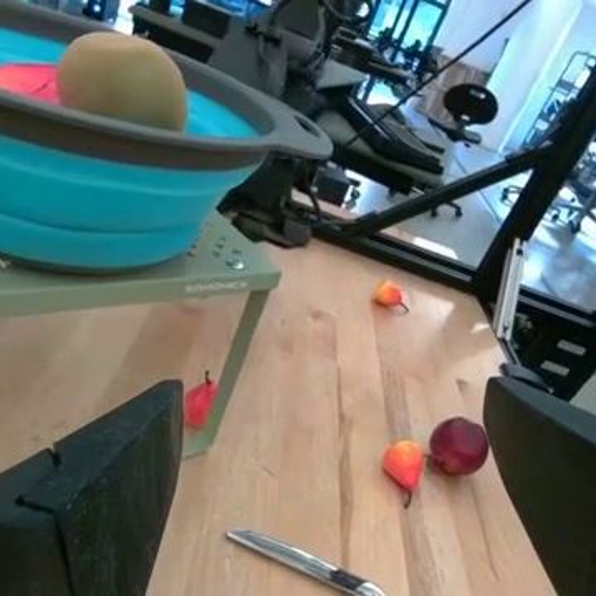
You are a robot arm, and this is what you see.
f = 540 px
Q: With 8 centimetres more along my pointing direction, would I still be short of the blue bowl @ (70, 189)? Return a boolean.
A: true
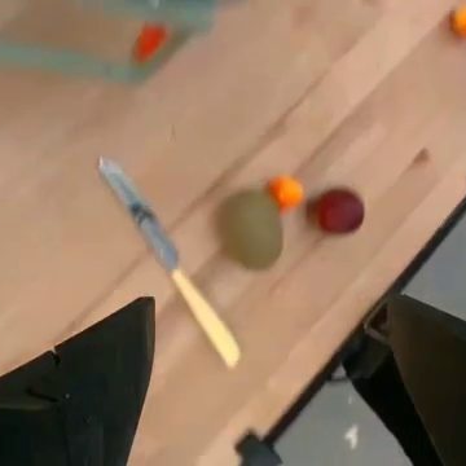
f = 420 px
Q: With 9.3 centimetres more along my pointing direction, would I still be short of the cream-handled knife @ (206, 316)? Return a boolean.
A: true
